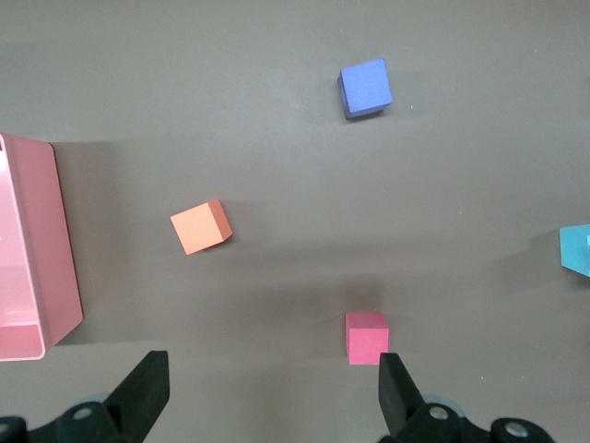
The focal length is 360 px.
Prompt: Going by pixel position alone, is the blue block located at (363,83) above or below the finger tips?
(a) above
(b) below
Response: a

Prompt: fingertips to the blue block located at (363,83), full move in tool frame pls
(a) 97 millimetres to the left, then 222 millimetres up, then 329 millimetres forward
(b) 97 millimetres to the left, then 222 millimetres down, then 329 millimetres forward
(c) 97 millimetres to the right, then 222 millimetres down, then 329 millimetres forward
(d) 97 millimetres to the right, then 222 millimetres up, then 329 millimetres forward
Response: d

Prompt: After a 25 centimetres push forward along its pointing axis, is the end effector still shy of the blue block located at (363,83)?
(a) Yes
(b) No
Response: a

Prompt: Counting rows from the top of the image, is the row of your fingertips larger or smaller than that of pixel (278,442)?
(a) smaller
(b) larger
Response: a

